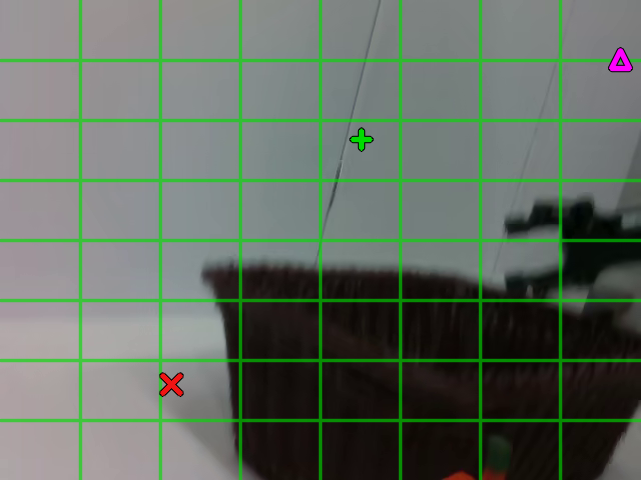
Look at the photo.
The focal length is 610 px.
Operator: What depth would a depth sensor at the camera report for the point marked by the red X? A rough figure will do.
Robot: Around 58 centimetres
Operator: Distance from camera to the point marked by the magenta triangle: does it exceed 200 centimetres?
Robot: No
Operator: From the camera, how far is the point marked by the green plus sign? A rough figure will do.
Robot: Around 78 centimetres
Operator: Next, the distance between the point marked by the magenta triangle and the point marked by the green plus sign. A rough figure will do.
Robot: Around 56 centimetres
